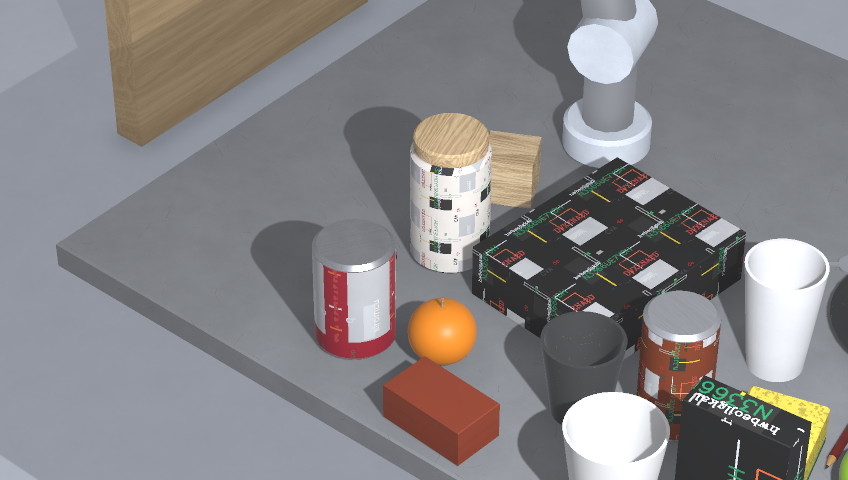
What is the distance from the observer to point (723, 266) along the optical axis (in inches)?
86.00

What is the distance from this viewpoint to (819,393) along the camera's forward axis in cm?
209.8

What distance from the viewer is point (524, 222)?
2.19 metres

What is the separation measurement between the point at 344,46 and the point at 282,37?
0.12 m

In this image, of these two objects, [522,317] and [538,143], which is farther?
[538,143]

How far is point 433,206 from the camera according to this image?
2174 mm

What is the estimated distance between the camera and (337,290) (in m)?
2.08

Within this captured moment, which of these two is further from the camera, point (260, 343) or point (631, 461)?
point (260, 343)

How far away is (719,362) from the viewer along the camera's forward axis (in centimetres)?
213.0

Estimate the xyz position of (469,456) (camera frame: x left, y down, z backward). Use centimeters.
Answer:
(-3.9, 18.6, -203.2)

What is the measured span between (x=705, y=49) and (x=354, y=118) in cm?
39.2

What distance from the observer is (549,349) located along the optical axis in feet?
6.74

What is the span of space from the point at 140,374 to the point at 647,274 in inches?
53.30

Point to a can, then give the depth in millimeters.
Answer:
(354, 288), 2074 millimeters

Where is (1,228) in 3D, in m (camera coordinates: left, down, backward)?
(0.642, -0.017, -3.594)

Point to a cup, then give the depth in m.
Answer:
(580, 358), 2.081 m

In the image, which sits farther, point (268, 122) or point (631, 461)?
point (268, 122)

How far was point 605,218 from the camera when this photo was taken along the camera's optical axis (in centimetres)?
219.9

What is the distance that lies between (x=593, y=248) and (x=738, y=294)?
150 mm
